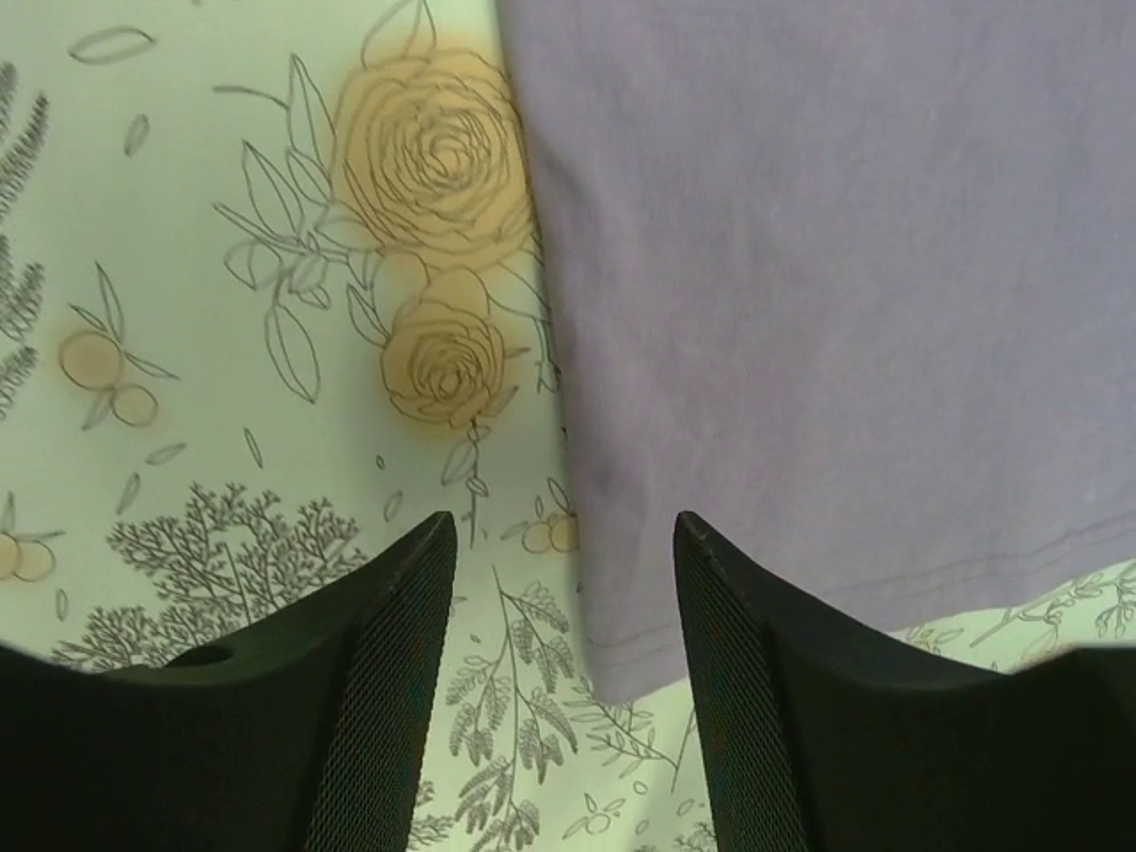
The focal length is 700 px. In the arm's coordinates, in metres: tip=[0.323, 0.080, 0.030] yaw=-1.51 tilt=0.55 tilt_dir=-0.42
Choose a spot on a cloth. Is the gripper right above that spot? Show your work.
Cloth: pixel (838, 222)
Going straight down, the gripper lands at: (542, 486)
Error right in the picture ≈ 0.070 m
Error up in the picture ≈ 0.058 m
Picture right, in the arm's axes = (cos(yaw), sin(yaw)) = (cos(-1.51), sin(-1.51)) = (0.061, -0.998)
Picture up, in the arm's axes = (-sin(yaw), cos(yaw)) = (0.998, 0.061)
Move = error right × picture right + error up × picture up = 0.070 × (0.061, -0.998) + 0.058 × (0.998, 0.061) = (0.062, -0.066) m
New position = tip + move = (0.323, 0.080) + (0.062, -0.066) = (0.385, 0.014) m
Distance to move = √(0.062² + (-0.066)²) = 0.091 m
Lined up (within 0.02 m)? 0.091 ≥ 0.02, so no
